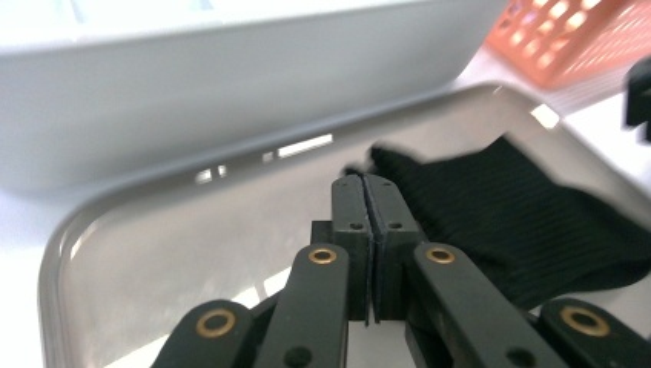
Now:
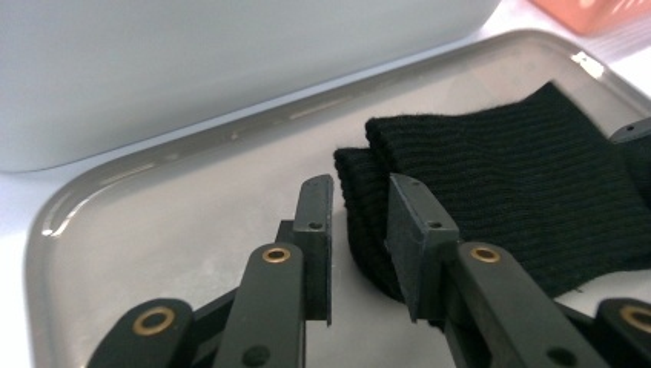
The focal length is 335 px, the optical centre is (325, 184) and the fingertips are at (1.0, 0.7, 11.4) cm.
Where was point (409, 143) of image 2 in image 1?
[392, 173]
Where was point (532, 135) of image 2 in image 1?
[491, 175]
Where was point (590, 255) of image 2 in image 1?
[540, 277]
